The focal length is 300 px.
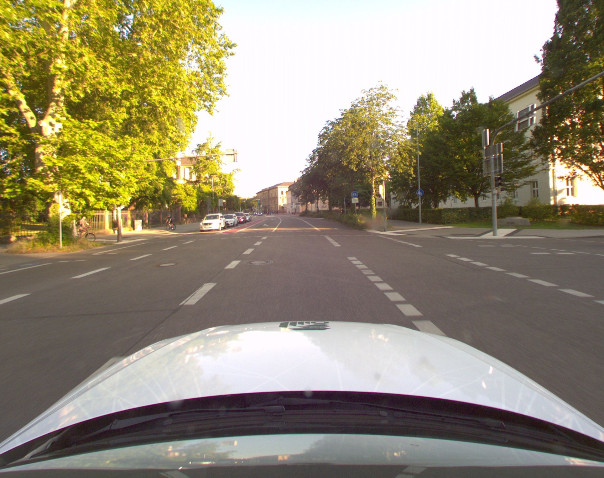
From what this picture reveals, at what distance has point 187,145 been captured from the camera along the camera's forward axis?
202 ft

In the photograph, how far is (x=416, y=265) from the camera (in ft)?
27.0

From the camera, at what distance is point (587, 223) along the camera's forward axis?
18393 millimetres

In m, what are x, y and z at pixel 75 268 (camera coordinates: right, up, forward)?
(-7.14, -0.88, 9.65)

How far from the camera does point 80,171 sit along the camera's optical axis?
15.7m

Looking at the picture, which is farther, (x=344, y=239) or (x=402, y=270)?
(x=344, y=239)

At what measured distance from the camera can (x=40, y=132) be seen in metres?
15.7

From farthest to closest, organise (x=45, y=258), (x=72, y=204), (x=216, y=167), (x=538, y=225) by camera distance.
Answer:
(x=216, y=167), (x=538, y=225), (x=72, y=204), (x=45, y=258)

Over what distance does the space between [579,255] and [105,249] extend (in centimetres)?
1993

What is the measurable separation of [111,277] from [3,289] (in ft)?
6.65

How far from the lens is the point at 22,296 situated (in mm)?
6184

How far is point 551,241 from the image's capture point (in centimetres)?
1312

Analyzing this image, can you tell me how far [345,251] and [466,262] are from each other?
3961mm

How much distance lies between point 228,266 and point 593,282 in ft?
26.5

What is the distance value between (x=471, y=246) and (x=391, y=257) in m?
4.17

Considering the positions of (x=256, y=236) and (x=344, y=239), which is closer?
(x=344, y=239)

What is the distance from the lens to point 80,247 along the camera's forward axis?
1636cm

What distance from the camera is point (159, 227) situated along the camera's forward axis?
120 ft

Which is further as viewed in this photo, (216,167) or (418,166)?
(216,167)

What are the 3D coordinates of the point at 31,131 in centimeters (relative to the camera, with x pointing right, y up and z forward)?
(-1468, 574, 1587)

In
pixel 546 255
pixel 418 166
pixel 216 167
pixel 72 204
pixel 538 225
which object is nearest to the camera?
pixel 546 255

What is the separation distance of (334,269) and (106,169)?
17.6 m

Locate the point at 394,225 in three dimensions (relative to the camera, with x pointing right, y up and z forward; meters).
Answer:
(7.67, 1.17, 25.20)
